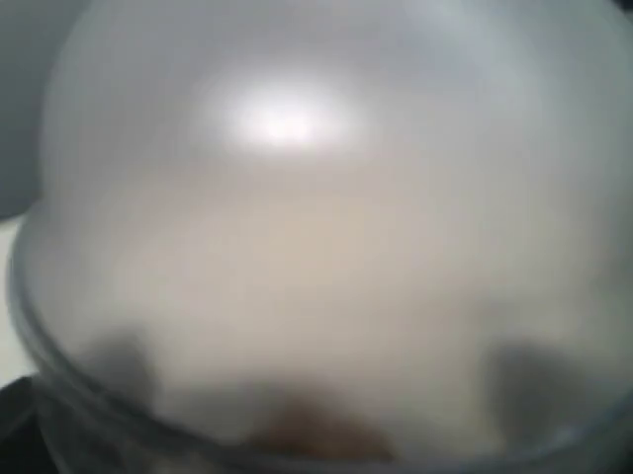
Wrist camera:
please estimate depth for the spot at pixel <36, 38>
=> 26.1 inches
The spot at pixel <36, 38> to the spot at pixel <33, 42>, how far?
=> 0.3 inches
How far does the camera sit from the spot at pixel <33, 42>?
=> 26.1 inches
